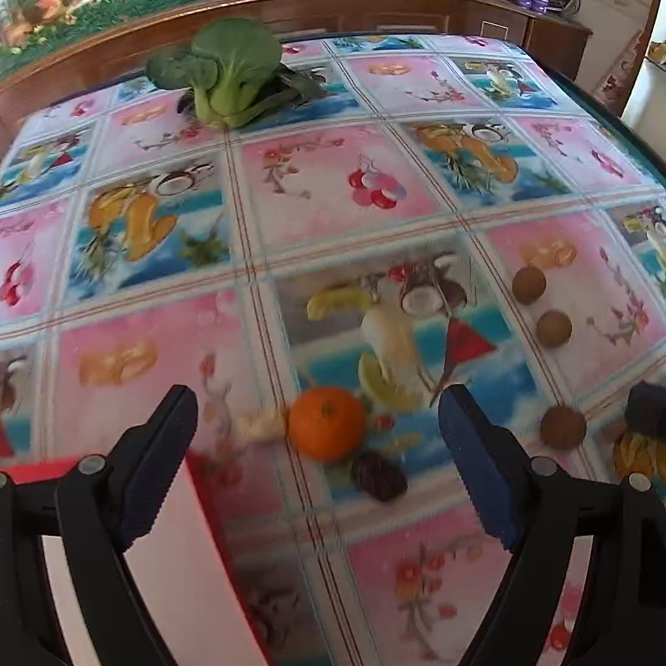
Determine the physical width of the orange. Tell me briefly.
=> 0.033 meters
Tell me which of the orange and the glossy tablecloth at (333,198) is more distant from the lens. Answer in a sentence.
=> I think the glossy tablecloth.
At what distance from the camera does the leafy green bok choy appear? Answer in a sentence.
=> The leafy green bok choy sits about 0.267 meters away.
